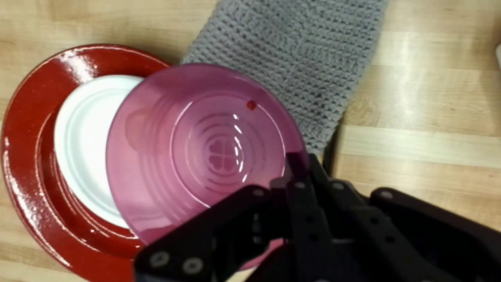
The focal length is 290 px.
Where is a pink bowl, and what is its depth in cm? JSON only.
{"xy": [219, 136], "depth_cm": 19.5}
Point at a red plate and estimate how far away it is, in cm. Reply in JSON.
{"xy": [23, 156], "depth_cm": 28.6}
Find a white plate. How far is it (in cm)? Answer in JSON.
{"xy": [86, 152], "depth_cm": 27.9}
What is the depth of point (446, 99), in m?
0.24
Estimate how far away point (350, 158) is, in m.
0.27
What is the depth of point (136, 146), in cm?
19.1
